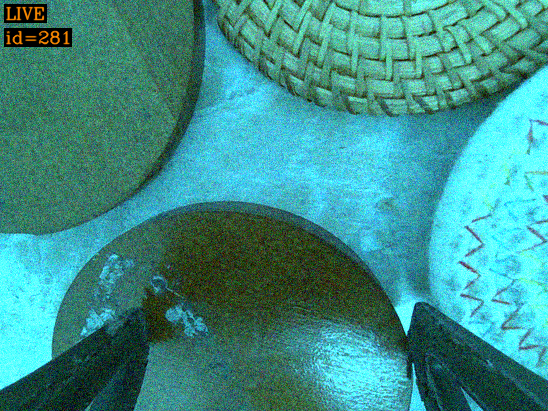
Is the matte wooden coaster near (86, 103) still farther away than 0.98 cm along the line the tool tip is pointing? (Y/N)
Y

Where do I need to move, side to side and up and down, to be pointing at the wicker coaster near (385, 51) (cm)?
2.6 to the right / 6.9 up

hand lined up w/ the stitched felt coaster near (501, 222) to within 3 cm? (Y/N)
N

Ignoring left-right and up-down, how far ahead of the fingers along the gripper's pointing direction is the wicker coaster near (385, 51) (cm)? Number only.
2.1

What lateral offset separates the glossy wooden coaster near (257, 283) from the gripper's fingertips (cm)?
0.5 to the left

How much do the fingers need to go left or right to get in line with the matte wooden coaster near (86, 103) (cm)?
5.2 to the left

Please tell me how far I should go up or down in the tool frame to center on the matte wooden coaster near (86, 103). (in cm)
5.7 up

